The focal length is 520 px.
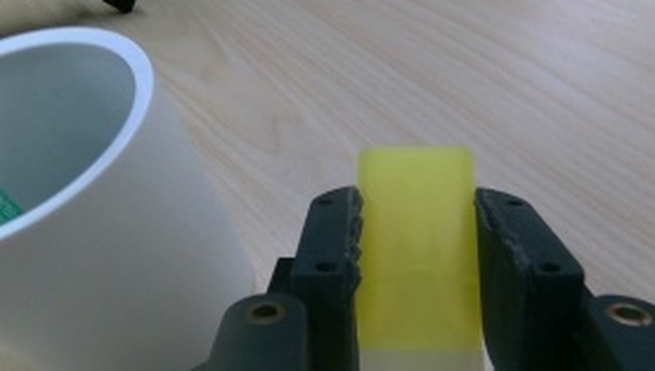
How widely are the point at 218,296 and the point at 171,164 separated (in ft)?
0.179

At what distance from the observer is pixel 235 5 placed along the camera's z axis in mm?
352

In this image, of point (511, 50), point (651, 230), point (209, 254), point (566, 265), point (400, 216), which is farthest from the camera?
point (511, 50)

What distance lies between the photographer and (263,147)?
25.7 cm

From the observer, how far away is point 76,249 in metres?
0.124

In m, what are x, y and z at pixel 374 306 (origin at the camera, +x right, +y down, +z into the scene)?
(0.009, 0.022, 0.091)

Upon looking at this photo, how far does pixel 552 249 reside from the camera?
7.6cm

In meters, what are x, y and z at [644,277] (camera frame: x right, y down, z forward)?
(0.115, 0.034, 0.176)

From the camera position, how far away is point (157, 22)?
13.98 inches

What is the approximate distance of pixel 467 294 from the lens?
0.091m

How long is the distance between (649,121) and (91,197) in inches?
8.92

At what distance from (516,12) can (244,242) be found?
0.204m

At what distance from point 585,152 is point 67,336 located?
0.206m

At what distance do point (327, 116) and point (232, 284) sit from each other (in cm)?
11.0

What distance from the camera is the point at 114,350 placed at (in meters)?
0.156

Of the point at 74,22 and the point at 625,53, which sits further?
the point at 74,22

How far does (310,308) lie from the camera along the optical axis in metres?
0.074

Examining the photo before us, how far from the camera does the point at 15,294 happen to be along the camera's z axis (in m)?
0.124

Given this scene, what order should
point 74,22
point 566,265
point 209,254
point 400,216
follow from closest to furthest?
point 566,265 → point 400,216 → point 209,254 → point 74,22

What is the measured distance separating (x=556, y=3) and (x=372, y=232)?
0.851ft

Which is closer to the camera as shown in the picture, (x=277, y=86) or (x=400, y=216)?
(x=400, y=216)

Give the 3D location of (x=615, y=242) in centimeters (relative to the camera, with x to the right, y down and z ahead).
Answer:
(11.1, 2.2, 18.8)

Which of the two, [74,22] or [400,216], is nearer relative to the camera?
[400,216]
